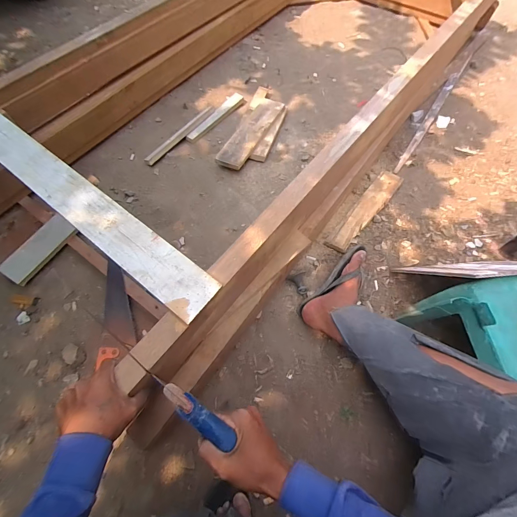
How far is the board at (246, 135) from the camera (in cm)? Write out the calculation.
Endpoints: (280, 102), (231, 169)
True size ≈ 30.6 cm
Apparent size = √((280 − 231)² + (169 − 102)²) = 83 px
Focal length ≈ 300 px
Distance from the camera = focal length × true size ÷ apparent size = 300 × 30.6 ÷ 83 = 110.6 cm
